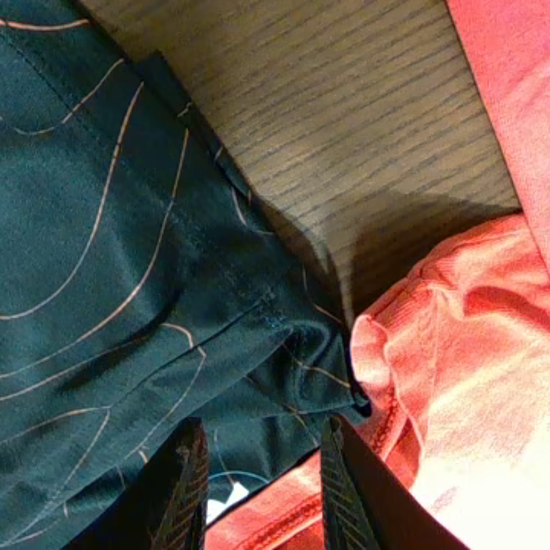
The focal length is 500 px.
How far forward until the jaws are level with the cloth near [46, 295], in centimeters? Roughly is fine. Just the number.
6
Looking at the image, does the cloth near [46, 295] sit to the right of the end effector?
no
